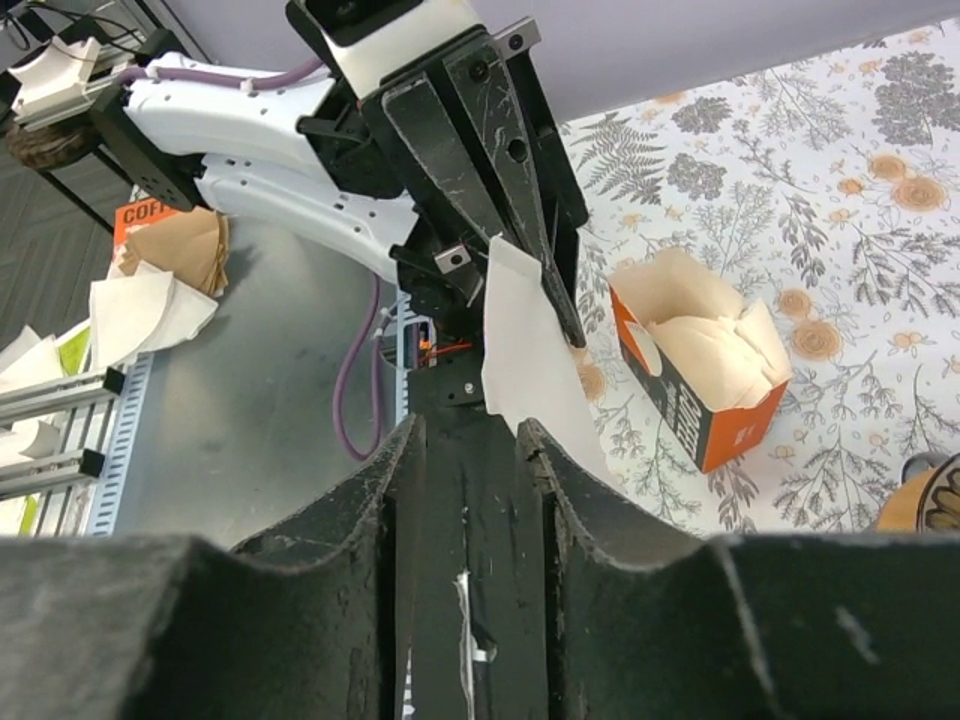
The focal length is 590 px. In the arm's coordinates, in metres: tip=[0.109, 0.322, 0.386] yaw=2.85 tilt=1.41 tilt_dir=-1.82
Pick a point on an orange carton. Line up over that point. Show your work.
Orange carton: pixel (705, 353)
Spot straight below the gripper: (606, 609)
Error right in the image ≈ 0.101 m
Error up in the image ≈ 0.161 m
Image right, in the arm's axes = (cos(yaw), sin(yaw)) = (cos(2.85), sin(2.85)) = (-0.958, 0.287)
Image up, in the arm's axes = (-sin(yaw), cos(yaw)) = (-0.287, -0.958)
Move = error right · image right + error up · image up = 0.101 · (-0.958, 0.287) + 0.161 · (-0.287, -0.958) = (-0.143, -0.125) m
Target = tip + move = (0.109, 0.322) + (-0.143, -0.125) = (-0.034, 0.197) m
Length of the move = √((-0.143)² + (-0.125)²) = 0.190 m
Already lined up (within 0.02 m)? 0.190 ≥ 0.02, so no
